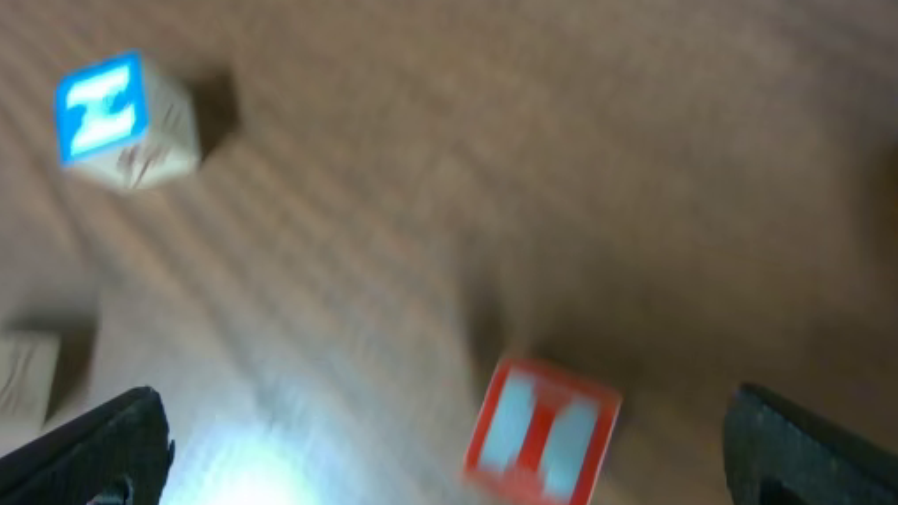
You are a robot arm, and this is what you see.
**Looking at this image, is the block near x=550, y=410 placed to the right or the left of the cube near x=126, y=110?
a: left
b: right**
b

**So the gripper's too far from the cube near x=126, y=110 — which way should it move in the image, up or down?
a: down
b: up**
b

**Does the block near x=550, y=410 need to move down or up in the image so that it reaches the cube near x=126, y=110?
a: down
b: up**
b

